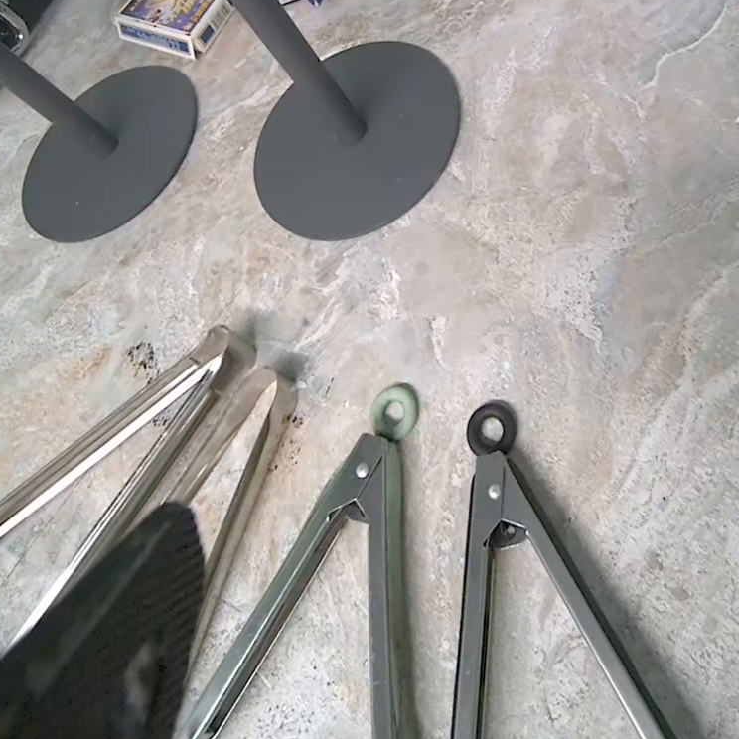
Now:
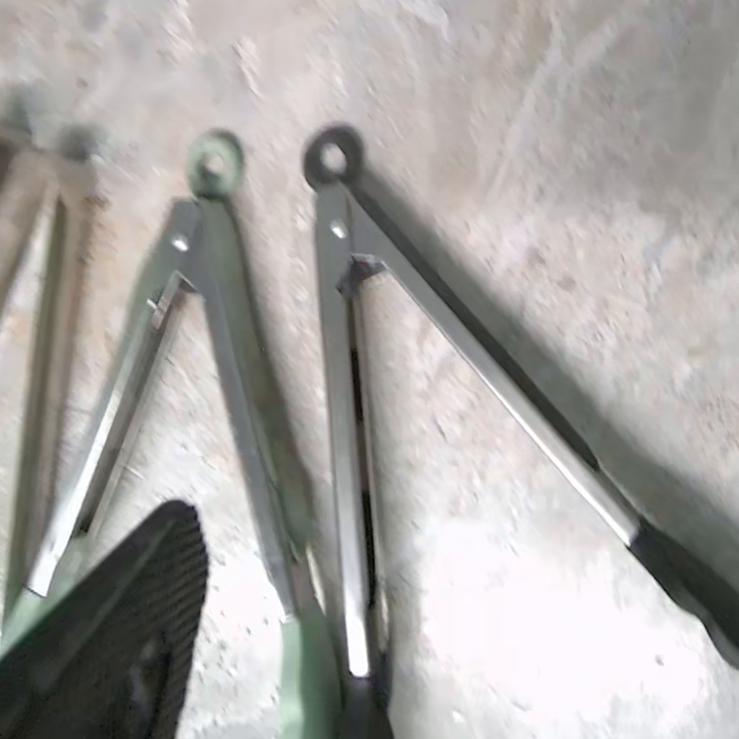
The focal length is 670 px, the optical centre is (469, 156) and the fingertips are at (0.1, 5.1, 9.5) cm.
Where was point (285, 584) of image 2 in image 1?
out of view
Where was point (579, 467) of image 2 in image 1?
out of view
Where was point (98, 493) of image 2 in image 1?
[233, 696]
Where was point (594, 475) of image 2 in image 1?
out of view
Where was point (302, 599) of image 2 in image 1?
out of view
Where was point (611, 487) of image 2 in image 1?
out of view
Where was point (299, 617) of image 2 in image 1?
out of view
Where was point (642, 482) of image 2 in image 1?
out of view
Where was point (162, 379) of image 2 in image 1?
[310, 596]
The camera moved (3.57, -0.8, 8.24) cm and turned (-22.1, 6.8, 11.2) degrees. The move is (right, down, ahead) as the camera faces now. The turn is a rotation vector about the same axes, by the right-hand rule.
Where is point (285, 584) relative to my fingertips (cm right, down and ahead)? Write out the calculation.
In image 1: out of view, so can't triangulate
Estimated depth ≈ 22.9 cm
Right of the camera ≈ -6.3 cm
Down from the camera ≈ 13.7 cm
Offset = (right, down, depth) − fingertips = (-6.3, 13.7, 22.9) − (0.1, 5.1, 9.5) = (-6.4, 8.6, 13.4) cm
Between the fingers? no
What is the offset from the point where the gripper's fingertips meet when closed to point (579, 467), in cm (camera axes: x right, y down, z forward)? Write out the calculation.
In image 1: out of view, so can't triangulate
Estimated depth ≈ 21.7 cm
Right of the camera ≈ 3.6 cm
Down from the camera ≈ 9.4 cm
Offset = (right, down, depth) − fingertips = (3.6, 9.4, 21.7) − (0.1, 5.1, 9.5) = (3.5, 4.3, 12.2) cm
Between the fingers? no
